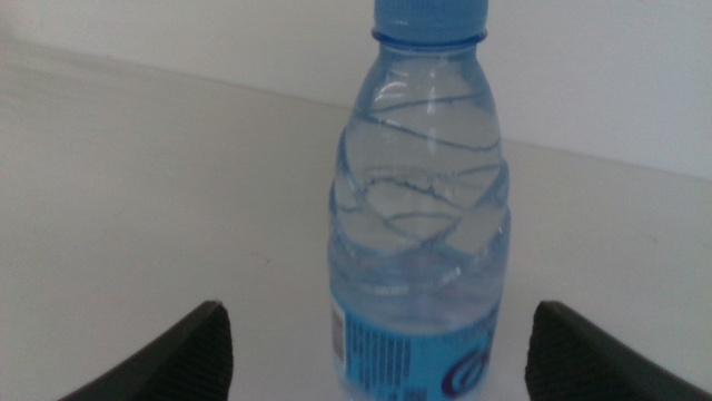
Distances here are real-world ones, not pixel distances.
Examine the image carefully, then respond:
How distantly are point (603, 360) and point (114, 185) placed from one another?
0.36m

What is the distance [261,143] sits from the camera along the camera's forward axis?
16.88 inches

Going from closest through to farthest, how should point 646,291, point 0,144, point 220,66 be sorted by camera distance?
point 646,291 → point 0,144 → point 220,66

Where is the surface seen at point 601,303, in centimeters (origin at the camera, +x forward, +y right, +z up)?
(26.4, 12.8, -5.4)

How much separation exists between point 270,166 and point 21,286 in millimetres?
181

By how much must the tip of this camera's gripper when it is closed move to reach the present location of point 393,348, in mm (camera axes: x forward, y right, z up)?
(57, 6, -20)

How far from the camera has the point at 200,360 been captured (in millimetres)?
98

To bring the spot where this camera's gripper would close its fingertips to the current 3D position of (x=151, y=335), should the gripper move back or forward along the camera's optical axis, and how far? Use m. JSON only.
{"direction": "forward", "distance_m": 0.129}

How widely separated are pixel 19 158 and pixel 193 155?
0.14 meters

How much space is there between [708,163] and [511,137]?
141mm

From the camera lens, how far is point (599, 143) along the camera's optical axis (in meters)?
0.40

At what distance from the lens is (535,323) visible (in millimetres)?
114

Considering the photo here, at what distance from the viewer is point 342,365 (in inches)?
7.96

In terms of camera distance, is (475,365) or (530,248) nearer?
(475,365)

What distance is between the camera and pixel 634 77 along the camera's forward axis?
36.2 cm

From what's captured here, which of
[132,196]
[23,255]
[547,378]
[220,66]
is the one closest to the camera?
[547,378]

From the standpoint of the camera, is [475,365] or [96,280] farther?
[96,280]

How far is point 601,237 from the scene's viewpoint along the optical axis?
31.3 cm

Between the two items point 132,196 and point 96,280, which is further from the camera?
point 132,196

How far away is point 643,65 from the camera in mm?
355

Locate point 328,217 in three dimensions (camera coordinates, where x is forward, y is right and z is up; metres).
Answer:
(0.335, -0.018, -0.012)

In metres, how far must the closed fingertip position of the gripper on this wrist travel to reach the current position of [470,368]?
0.08

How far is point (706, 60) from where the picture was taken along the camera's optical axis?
0.34m

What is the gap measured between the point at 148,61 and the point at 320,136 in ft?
0.92

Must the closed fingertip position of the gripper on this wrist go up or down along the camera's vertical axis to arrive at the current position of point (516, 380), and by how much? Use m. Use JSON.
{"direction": "down", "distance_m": 0.048}

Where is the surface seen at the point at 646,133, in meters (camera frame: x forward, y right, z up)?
(0.376, 0.216, 0.050)

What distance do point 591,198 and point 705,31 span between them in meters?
0.13
